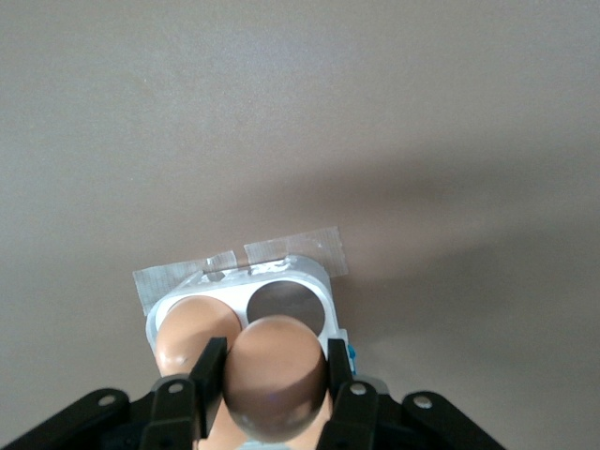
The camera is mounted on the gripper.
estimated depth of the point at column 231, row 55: 19.2 cm
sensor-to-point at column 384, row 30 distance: 18.4 cm
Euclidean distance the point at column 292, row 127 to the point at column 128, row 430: 15.5 cm
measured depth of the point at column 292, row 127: 19.9 cm
